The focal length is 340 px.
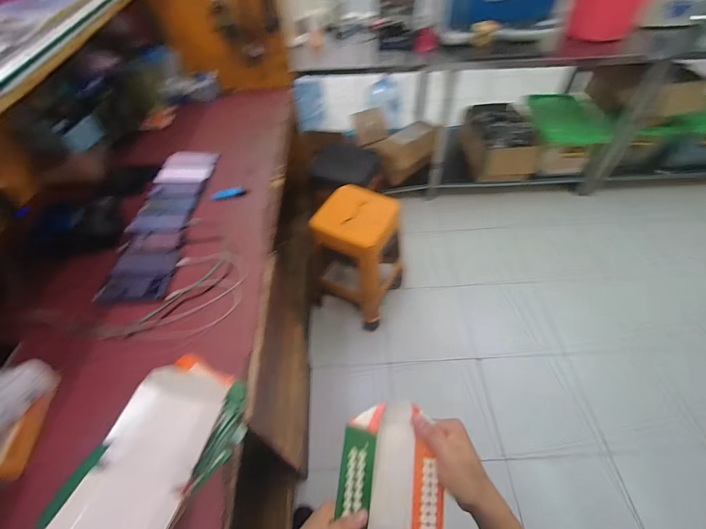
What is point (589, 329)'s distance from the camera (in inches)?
75.12

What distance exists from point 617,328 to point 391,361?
121.1 cm

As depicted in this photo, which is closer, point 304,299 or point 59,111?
point 59,111

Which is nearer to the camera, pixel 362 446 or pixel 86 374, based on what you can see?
pixel 362 446

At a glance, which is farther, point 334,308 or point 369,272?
point 334,308

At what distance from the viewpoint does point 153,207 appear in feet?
3.496

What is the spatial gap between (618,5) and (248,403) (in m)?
2.395

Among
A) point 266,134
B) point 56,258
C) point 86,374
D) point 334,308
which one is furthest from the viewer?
point 334,308

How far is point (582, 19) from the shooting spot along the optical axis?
182.5cm

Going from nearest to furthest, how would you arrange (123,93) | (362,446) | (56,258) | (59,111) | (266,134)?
(362,446) → (56,258) → (59,111) → (123,93) → (266,134)

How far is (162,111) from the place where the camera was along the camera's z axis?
4.603 ft

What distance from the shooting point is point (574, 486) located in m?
1.480

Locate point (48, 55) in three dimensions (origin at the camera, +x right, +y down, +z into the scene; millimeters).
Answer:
(-684, -471, 765)

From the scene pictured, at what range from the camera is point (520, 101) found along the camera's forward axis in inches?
88.32

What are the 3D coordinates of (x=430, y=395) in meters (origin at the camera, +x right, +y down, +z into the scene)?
(0.363, 0.612, 1.589)

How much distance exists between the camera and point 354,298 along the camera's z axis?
5.647 feet

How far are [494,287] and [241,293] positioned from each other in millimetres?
1289

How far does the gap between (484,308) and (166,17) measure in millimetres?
1901

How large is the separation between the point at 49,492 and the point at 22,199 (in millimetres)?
848

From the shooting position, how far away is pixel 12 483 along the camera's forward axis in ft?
2.061

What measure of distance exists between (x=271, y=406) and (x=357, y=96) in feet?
7.968

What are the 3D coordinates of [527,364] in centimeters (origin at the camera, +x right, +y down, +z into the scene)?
(85.7, 48.6, 165.0)

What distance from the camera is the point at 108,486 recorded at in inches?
23.06
